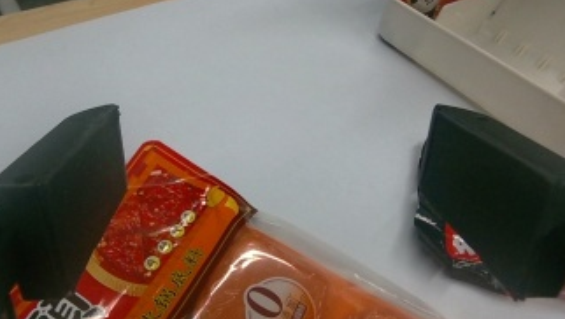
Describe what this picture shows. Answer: Two dark gripper fingers reach over a pale tabletop holding shiny food packets, with a white plastic tray in the upper right corner.
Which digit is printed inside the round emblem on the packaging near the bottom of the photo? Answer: The round emblem has a 0 printed in it.
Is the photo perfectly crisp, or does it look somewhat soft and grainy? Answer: The photo looks somewhat soft and grainy.
How far does the camera sit from point 443,18 in metres? Answer: Approximately 0.384 m
From the camera's point of view, is point 232,195 or point 16,55 farther away? Answer: Point 16,55
Which of point 74,28 and the orange pack at pixel 264,293 is at the greater distance from the camera? Answer: Point 74,28
Where along the depth axis is point 165,209, counting from the camera in metres? Answer: Approximately 0.228 m
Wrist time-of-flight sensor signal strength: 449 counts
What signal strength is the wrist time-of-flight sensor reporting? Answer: The sensor is reporting a signal strength of 449 counts.
